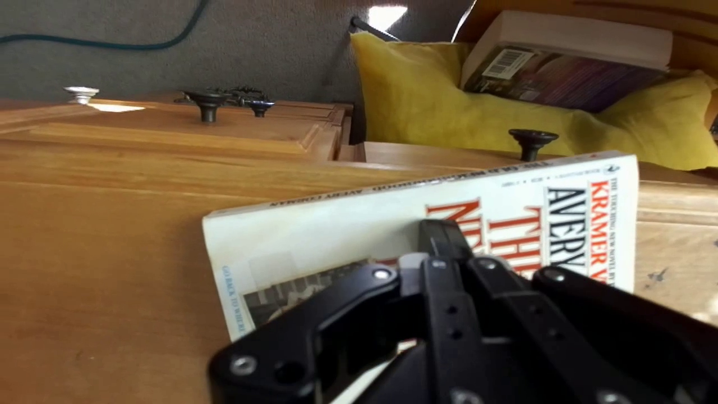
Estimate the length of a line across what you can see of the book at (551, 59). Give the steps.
Actual span: about 18.0 cm
Opposite edges: (474, 48), (664, 76)
Span in the image = sqrt((664 - 474)^2 + (76 - 48)^2) = 192 px
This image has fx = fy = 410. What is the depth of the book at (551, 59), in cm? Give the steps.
Distance = focal length * actual span / span in the image = 410 * 18.0 / 192 = 38.4 cm
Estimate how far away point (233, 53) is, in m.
0.878
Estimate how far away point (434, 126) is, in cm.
42.2
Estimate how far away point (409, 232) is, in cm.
16.8
